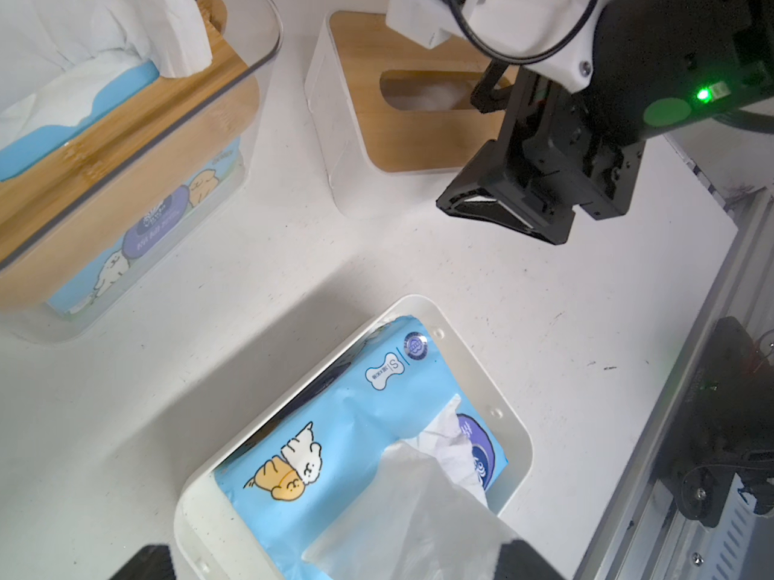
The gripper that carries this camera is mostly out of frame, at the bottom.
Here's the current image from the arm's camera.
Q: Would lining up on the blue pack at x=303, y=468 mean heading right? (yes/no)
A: No
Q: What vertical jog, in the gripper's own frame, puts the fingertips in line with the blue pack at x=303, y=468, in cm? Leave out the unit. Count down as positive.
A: 5.1
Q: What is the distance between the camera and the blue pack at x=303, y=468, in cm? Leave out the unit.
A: 19.0
